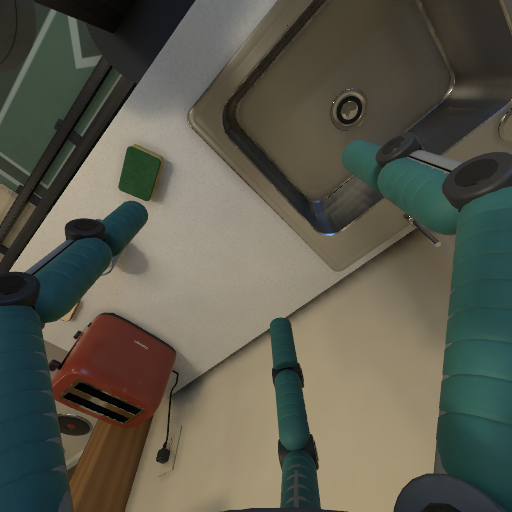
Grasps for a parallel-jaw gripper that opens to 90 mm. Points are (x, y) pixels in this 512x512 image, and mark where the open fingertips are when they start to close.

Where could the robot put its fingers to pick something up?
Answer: [[121, 163], [163, 181]]

